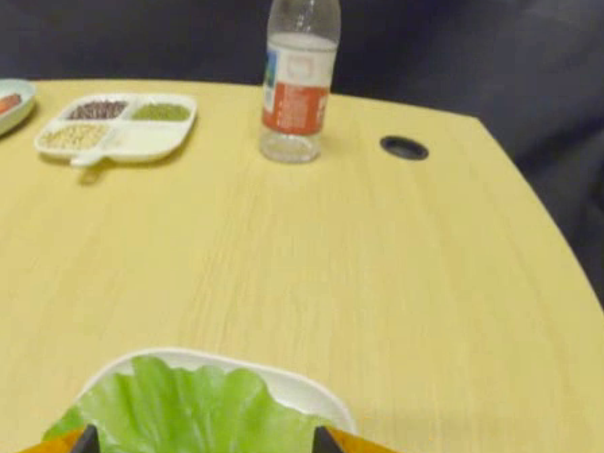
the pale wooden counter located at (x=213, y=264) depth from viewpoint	294 millimeters
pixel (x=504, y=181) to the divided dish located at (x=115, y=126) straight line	433 millimeters
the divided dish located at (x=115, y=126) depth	424 millimeters
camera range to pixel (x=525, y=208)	407 millimeters
